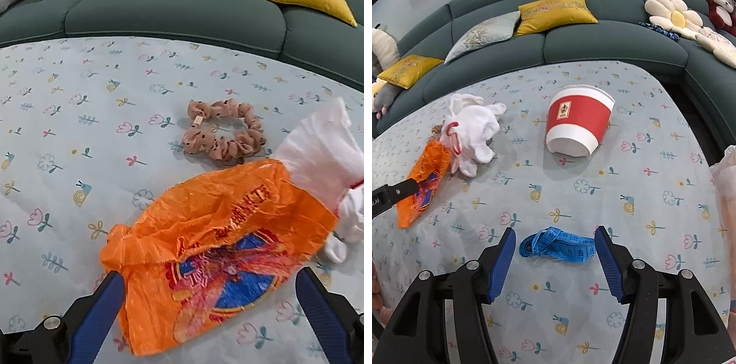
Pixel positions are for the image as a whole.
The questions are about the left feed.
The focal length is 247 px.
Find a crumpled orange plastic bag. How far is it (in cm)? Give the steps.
Location: (208, 255)
Opposite edges: (209, 172), (269, 292)
Size in the image = sqrt((269 - 209)^2 + (292 - 172)^2) = 134 px
Physical size: about 8.7 cm
Depth = focal length * physical size / size in the image = 247 * 8.7 / 134 = 16.0 cm
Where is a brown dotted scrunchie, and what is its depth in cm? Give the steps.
Location: (224, 131)
Opposite edges: (189, 123), (265, 139)
Size in the image = sqrt((265 - 189)^2 + (139 - 123)^2) = 78 px
Physical size: about 6.7 cm
Depth = focal length * physical size / size in the image = 247 * 6.7 / 78 = 21.2 cm
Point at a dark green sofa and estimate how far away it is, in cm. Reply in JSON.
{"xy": [168, 19], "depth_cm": 55.2}
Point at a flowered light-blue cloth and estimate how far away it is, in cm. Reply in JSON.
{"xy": [28, 183], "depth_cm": 16.8}
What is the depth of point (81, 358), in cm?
6.3
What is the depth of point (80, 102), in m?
0.219
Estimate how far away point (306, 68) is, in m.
0.615
